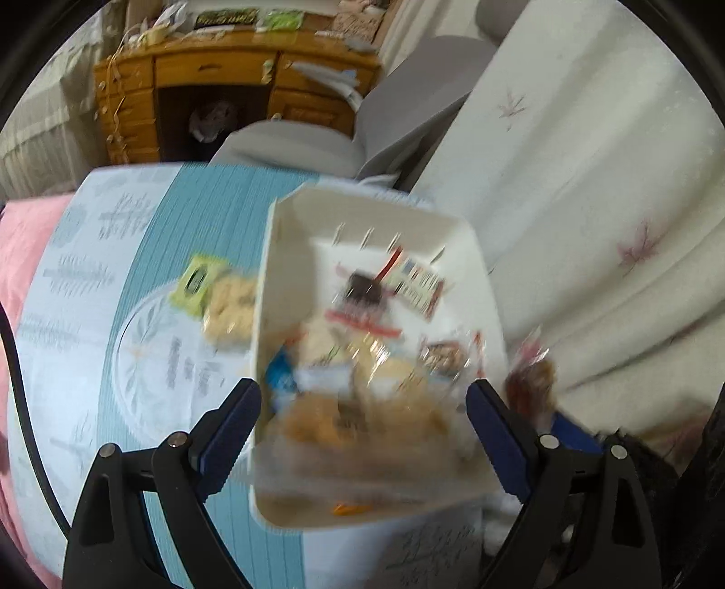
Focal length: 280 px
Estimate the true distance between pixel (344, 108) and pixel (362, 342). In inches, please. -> ~37.0 inches
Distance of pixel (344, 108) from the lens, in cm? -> ~82.7 centimetres
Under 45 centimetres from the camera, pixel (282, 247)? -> Yes
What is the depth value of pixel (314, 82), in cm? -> ~71.3 centimetres
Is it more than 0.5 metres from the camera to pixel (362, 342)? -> No
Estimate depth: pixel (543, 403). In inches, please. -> ~5.0 inches
